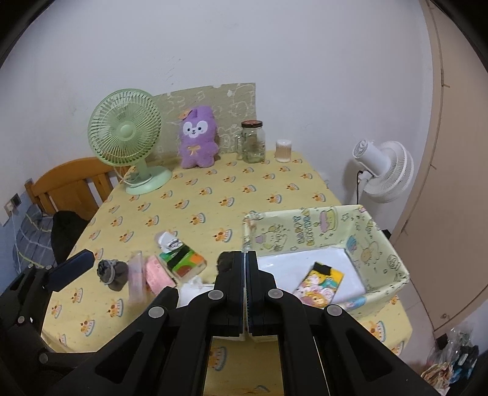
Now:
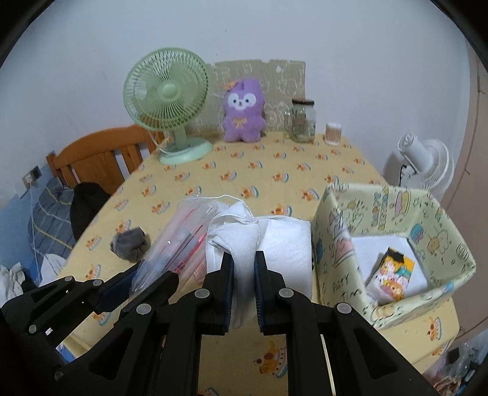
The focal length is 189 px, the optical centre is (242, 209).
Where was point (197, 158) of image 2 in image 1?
[157, 187]
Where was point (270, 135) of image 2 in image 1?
[224, 157]
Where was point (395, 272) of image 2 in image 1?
[319, 284]
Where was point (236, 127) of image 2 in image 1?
[191, 154]
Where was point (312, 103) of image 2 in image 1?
[260, 124]
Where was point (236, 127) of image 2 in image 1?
[191, 155]
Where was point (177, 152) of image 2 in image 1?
[140, 182]
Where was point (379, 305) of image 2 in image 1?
hidden
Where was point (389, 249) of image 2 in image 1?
[316, 263]
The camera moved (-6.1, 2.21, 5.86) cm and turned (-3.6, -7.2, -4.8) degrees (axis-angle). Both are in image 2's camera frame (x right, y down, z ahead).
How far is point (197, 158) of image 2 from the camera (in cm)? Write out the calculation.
Same point in image 1: (157, 187)
Lens distortion: too large to triangulate
Depth by eye ≈ 51.1 cm
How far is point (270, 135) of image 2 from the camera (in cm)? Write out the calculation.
Same point in image 1: (224, 157)
Lens distortion: too large to triangulate
Depth by eye ≈ 62.4 cm
